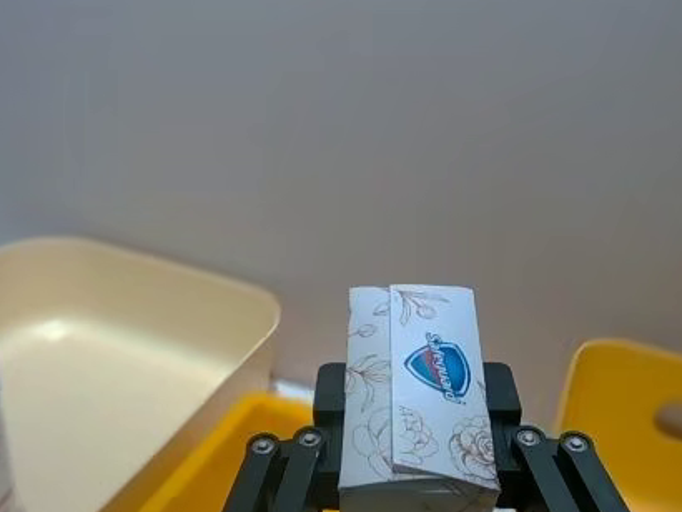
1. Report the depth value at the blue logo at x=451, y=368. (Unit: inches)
6.2 inches.
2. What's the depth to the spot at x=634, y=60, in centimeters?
36.4 centimeters.
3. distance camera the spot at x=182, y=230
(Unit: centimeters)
53.5 centimeters.
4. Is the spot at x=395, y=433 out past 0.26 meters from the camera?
No.
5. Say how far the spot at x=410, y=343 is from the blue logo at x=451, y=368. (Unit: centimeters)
1.2 centimeters.
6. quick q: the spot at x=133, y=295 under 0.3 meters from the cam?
No.
